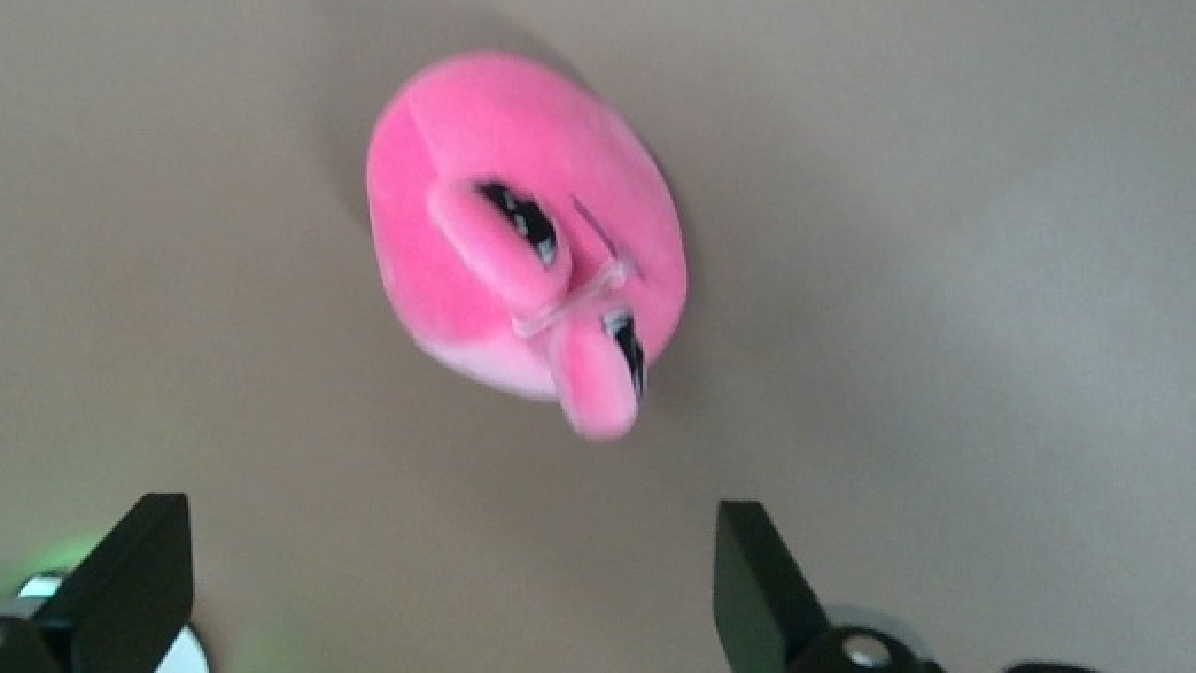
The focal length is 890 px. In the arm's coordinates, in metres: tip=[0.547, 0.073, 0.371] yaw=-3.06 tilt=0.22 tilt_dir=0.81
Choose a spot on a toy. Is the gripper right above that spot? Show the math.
Toy: pixel (522, 228)
Where the gripper would land: (562, 269)
Offset right in the picture ≈ -0.016 m
Offset up in the picture ≈ 0.015 m
Picture right, in the arm's axes = (cos(yaw), sin(yaw)) = (cos(-3.06), sin(-3.06)) = (-0.997, -0.082)
Picture up, in the arm's axes = (-sin(yaw), cos(yaw)) = (0.082, -0.997)
Move = offset right * picture right + offset up * picture up = -0.016 * (-0.997, -0.082) + 0.015 * (0.082, -0.997) = (0.017, -0.014) m
New position = tip + move = (0.547, 0.073) + (0.017, -0.014) = (0.564, 0.059) m
Length of the move = sqrt(0.017^2 + (-0.014)^2) = 0.022 m
Lined up (within 0.02 m)? 0.022 >= 0.02, so no
